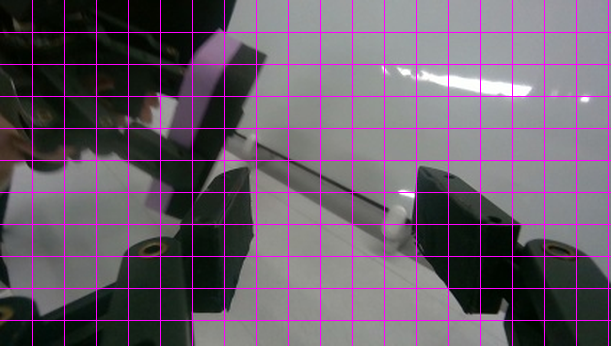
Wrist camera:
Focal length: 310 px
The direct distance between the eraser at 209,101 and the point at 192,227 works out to 89 mm.
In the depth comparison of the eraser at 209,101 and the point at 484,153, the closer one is the eraser at 209,101.
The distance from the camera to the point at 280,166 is 327 mm.
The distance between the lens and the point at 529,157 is 173 mm.
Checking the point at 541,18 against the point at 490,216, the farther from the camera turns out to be the point at 541,18.
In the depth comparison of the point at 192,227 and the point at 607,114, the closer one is the point at 192,227.
